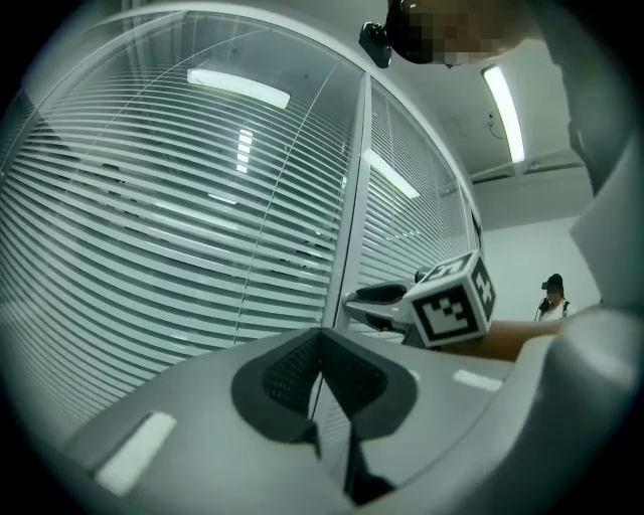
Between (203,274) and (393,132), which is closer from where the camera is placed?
(203,274)

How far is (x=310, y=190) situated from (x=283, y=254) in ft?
0.469

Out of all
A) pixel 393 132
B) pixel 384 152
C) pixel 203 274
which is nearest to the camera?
pixel 203 274

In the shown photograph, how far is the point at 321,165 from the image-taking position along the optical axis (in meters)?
0.305

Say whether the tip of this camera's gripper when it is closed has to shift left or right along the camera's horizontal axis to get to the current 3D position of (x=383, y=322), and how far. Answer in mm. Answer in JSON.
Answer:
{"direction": "right", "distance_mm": 70}

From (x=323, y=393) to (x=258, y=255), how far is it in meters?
0.284

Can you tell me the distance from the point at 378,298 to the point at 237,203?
0.280m

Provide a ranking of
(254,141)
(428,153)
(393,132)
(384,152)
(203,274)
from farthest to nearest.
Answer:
(428,153)
(393,132)
(384,152)
(254,141)
(203,274)

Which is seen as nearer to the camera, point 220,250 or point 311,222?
point 220,250

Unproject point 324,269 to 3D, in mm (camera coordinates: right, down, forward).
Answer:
(3, 24, 283)

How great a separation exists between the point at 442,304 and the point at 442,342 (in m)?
0.041

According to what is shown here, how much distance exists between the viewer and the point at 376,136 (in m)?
0.445

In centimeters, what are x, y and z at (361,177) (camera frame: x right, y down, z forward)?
(9.0, -18.1, 32.1)

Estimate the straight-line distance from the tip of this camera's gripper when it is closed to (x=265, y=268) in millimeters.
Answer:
160

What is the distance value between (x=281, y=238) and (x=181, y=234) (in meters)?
0.155

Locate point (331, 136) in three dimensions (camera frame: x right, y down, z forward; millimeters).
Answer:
(22, -305, 327)

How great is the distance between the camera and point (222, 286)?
19.5cm

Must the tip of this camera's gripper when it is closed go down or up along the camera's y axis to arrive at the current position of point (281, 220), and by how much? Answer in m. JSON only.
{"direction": "up", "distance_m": 0.115}

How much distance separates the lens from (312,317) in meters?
0.262

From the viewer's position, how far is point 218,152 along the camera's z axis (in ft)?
0.665

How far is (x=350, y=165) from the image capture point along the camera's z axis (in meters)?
0.343

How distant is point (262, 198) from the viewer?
0.775ft

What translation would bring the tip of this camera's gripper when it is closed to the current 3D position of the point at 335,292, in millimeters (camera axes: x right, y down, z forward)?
(16, 14, 166)

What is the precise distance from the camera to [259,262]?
22.6 cm

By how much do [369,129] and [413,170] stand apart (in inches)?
11.80

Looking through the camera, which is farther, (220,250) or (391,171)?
(391,171)

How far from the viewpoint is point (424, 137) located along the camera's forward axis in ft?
2.455
